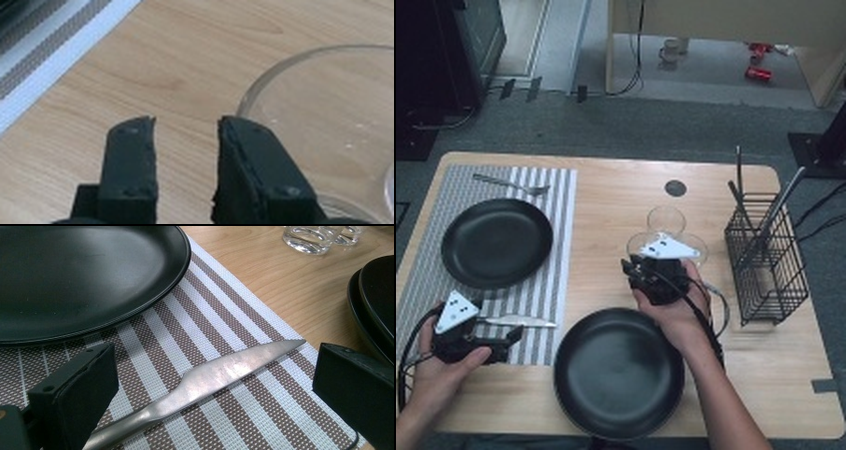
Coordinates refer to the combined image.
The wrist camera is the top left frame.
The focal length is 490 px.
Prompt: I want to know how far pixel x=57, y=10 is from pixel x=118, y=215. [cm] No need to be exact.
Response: 23 cm

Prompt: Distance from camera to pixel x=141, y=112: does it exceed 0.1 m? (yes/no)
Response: Yes

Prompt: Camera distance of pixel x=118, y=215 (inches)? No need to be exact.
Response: 3 in

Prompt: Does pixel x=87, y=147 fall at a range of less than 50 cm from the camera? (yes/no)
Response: Yes

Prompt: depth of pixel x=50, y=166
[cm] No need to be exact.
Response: 21 cm

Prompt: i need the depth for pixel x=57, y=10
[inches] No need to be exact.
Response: 11 in

